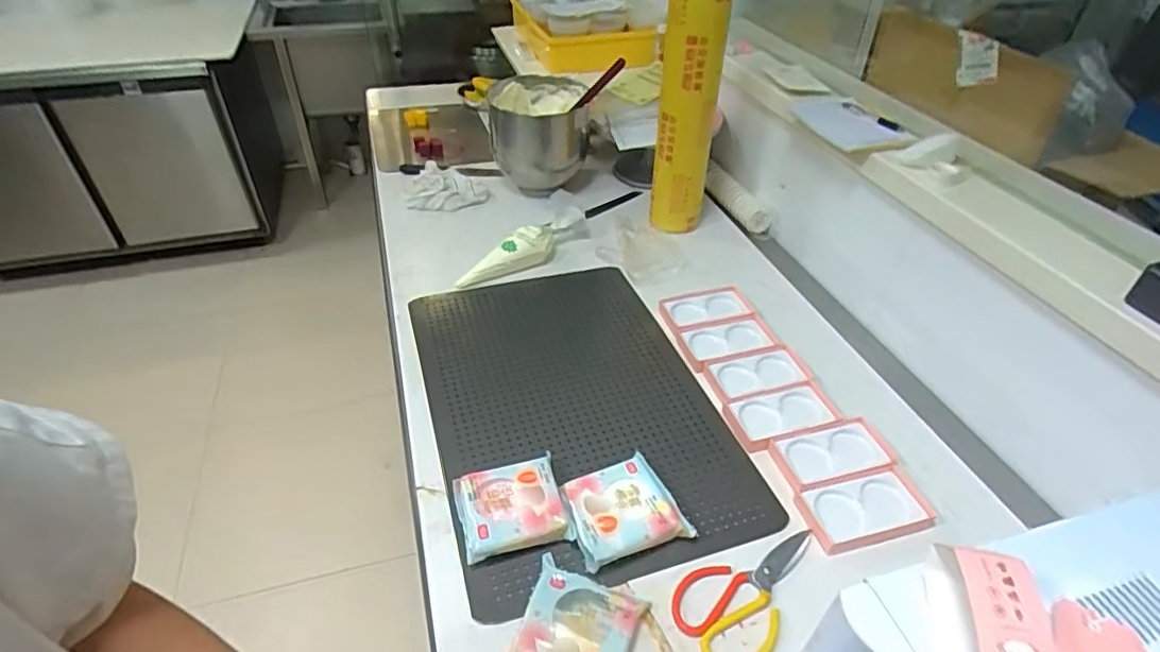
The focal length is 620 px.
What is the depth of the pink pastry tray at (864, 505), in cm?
76.6
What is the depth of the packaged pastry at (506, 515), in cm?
73.5
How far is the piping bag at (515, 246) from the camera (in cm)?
117.5
